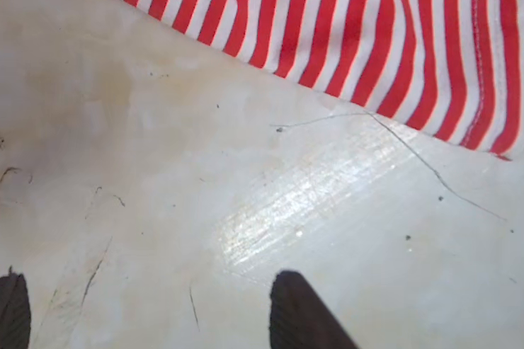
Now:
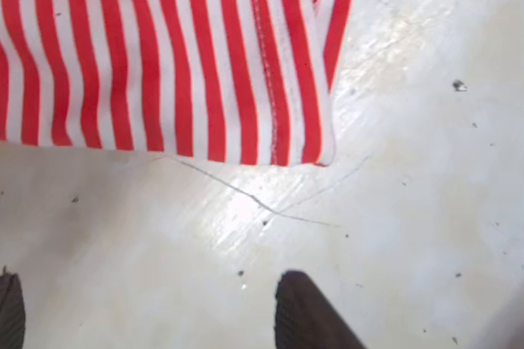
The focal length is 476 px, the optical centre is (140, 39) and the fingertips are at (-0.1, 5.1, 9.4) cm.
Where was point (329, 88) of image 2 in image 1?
out of view
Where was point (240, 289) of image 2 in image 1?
[405, 251]
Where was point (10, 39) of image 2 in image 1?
out of view
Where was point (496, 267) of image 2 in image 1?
out of view
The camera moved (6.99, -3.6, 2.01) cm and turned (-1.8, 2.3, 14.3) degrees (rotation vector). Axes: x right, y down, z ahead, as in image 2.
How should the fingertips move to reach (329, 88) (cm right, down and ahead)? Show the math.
Same point in image 1: out of view, so can't triangulate
Depth ≈ 15.4 cm
Right of the camera = (x - centre x) * depth / focal length = (329 - 140) * 15.4 / 476 = 6.1 cm
Down from the camera = (y - centre y) * depth / focal length = (88 - 39) * 15.4 / 476 = 1.6 cm
Offset = (right, down, depth) - fingertips = (6.1, 1.6, 15.4) - (-0.1, 5.1, 9.4) = (6.2, -3.5, 6.0) cm
If I closed now, would that point be between the fingertips? no
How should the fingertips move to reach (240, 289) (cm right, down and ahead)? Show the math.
Same point in image 1: (405, 251)
Lens distortion: small
Corrected for the turn = (405, 251) rotated by (1.8, -2.3, -14.3) degrees = (418, 162)
Shift in x = 418 - 240 = 178 px
Pixels from centre = 418 - 140 = 278 px
Depth = (focal length * move right - pixels from centre * move ahead) / shift = (476 * 6.99 - 278 * 2.01) / 178 = (3327.24 - 558.78) / 178 = 2768.46 / 178 = 15.6 cm
Right of the camera ≈ 3.3 cm
Down from the camera ≈ 7.7 cm
Offset = (right, down, depth) - fingertips = (3.3, 7.7, 15.6) - (-0.1, 5.1, 9.4) = (3.4, 2.6, 6.2) cm
If I closed now, would that point be between the fingertips? no
